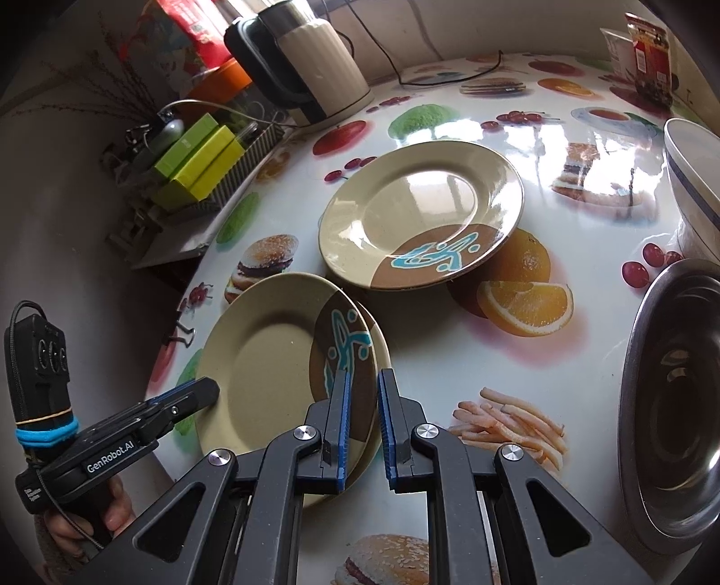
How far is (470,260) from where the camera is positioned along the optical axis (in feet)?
0.440

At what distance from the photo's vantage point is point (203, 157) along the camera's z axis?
0.392 metres

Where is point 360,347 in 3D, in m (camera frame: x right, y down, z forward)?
(0.000, 0.020, 0.130)

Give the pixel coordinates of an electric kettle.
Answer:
(311, 68)

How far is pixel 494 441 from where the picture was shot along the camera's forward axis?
0.106 metres

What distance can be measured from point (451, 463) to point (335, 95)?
454 millimetres

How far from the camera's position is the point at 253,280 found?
0.254 m

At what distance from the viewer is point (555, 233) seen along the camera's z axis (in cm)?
13.5

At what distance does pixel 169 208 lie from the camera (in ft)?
1.721

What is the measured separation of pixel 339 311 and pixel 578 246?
14.8 centimetres

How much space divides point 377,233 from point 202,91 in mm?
562

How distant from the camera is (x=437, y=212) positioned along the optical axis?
17.5 centimetres

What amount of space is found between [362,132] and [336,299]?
0.270 meters

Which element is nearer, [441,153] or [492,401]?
[492,401]

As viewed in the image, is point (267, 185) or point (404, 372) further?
point (267, 185)

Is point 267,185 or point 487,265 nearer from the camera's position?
point 487,265

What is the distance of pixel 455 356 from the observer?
0.135m

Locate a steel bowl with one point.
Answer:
(675, 401)

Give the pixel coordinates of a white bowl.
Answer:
(693, 167)

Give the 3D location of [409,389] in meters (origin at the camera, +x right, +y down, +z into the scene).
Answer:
(0.026, 0.044, 0.139)
